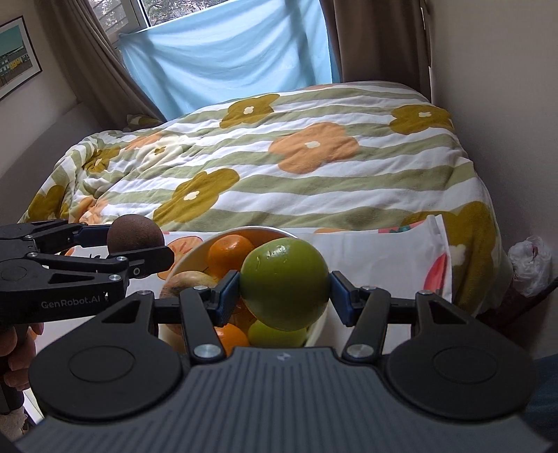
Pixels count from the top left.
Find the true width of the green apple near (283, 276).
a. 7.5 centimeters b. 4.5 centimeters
b
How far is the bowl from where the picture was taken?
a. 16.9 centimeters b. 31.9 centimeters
b
